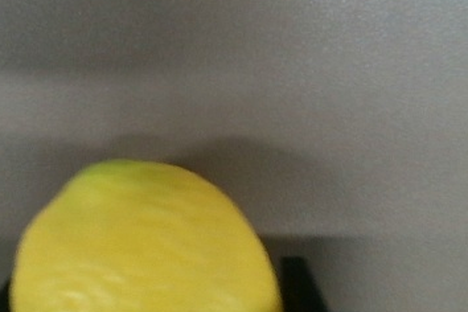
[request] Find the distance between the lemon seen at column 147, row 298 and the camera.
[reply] 10.6 centimeters.
